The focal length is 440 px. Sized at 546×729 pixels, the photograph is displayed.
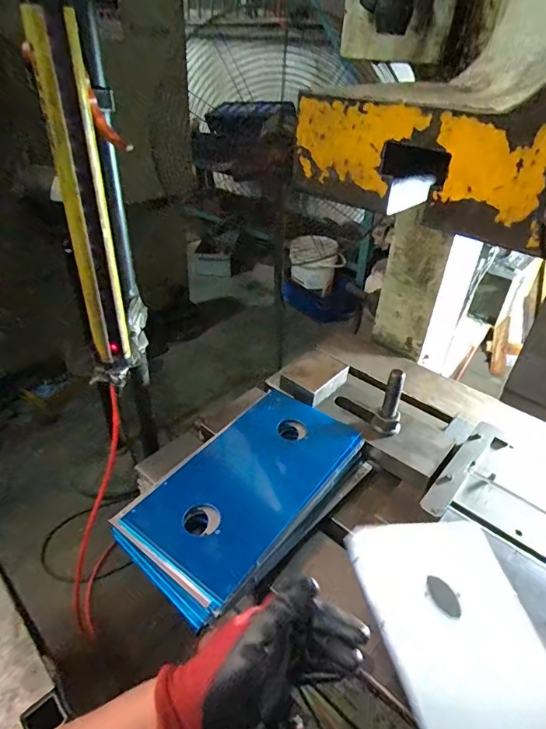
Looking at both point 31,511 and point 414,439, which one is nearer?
point 414,439

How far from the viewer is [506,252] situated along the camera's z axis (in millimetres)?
1084

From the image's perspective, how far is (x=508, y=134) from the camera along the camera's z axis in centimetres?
21.6

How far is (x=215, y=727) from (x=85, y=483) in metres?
1.314

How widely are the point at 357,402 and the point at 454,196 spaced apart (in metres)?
0.449

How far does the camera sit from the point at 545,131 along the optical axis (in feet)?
0.677

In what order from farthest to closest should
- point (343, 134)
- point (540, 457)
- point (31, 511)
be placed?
point (31, 511)
point (540, 457)
point (343, 134)

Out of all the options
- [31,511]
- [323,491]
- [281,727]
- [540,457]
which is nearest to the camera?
[323,491]

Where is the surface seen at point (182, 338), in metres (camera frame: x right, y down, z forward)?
(-0.455, -0.135, 2.221)

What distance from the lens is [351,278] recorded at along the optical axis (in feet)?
9.030

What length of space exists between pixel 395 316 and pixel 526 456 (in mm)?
352

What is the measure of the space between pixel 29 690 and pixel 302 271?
7.396 feet

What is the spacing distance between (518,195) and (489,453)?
444mm

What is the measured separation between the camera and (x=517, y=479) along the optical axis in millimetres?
553

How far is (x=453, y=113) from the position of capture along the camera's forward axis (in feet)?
0.751

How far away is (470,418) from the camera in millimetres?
689

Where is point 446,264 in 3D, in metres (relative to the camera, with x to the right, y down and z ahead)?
(0.297, -0.172, 0.746)

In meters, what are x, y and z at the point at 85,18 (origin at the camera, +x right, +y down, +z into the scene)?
(-0.178, -0.331, 0.416)

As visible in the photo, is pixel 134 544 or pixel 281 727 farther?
pixel 281 727

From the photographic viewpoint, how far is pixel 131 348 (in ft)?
1.828

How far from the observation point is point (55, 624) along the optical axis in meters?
1.323

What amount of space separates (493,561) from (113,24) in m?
1.173
